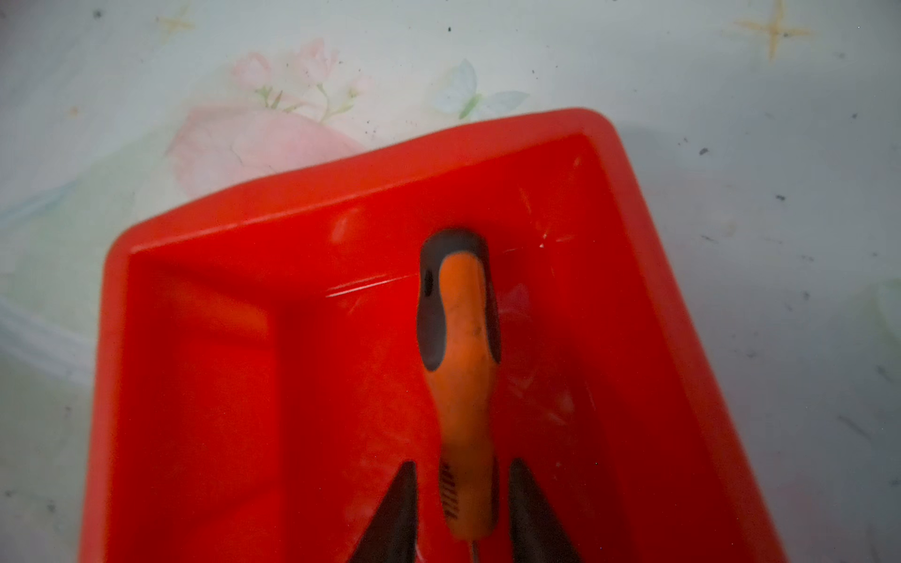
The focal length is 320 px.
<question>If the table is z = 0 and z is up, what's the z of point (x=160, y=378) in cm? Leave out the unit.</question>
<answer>5.1</answer>
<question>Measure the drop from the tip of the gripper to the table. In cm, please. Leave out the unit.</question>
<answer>2.5</answer>
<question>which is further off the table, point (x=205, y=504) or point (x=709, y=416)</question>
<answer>point (x=709, y=416)</answer>
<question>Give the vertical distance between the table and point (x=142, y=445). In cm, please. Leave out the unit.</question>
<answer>5.4</answer>
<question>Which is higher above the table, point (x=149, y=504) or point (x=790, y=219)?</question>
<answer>point (x=149, y=504)</answer>
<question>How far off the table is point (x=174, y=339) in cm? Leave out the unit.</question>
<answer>4.8</answer>
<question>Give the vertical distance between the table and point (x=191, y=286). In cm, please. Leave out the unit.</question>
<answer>4.4</answer>
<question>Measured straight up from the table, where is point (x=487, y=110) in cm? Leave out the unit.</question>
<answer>0.0</answer>
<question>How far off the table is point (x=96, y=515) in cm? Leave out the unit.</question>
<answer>6.0</answer>
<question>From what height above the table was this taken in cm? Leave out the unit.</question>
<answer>13.0</answer>
